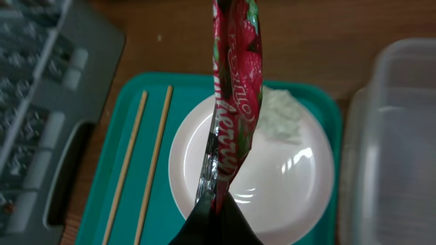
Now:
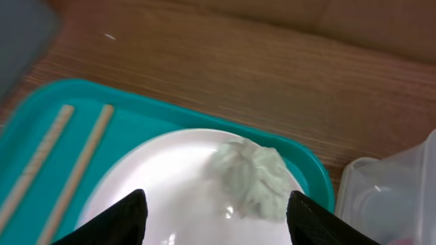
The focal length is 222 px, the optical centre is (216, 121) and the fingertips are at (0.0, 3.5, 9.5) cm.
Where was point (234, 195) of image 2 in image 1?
[259, 125]
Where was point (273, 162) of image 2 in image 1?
[284, 98]
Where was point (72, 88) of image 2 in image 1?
[143, 80]
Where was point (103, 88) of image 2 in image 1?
[163, 75]
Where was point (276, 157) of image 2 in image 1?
[286, 95]
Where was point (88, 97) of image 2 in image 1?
[154, 84]
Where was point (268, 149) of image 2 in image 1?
[281, 90]
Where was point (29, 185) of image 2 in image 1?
[133, 146]
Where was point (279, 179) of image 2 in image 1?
[289, 108]
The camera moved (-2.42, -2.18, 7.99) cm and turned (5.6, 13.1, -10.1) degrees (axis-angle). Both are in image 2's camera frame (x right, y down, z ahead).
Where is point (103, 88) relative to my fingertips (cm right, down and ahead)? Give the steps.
Same point in image 1: (163, 75)
Lens distortion: small
With the camera's turn undone = (163, 75) rotated by (-5.6, -13.1, 10.1) degrees = (115, 81)
Disparity in x = 115 - 103 = 12 px
Pixels from centre = 115 - 216 = -101 px
Depth = (focal length · move right - pixels from centre · move ahead) / disparity = (222 · (-2.42) - (-101) · 7.99) / 12 = (-537.24 - (-806.99)) / 12 = 269.75 / 12 = 22.5 cm
Right of the camera = (x - centre x) · depth / focal length = (103 - 216) · 22.5 / 222 = -11.5 cm
Down from the camera = (y - centre y) · depth / focal length = (88 - 121) · 22.5 / 222 = -3.3 cm
Offset = (right, down, depth) - fingertips = (-11.5, -3.3, 22.5) - (0.0, 3.5, 9.5) = (-11.5, -6.8, 13.0) cm
Is that point where the fingertips would close? no
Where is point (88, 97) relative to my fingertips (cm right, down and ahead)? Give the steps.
Same point in image 1: (154, 84)
Lens distortion: small, but the point shifts too little to triangulate reliably
Estimated depth ≈ 22.4 cm
Right of the camera = (x - centre x) · depth / focal length = (88 - 216) · 22.4 / 222 = -12.9 cm
Down from the camera = (y - centre y) · depth / focal length = (97 - 121) · 22.4 / 222 = -2.4 cm
Offset = (right, down, depth) - fingertips = (-12.9, -2.4, 22.4) - (0.0, 3.5, 9.5) = (-12.9, -5.9, 12.9) cm
Is that point where the fingertips would close? no
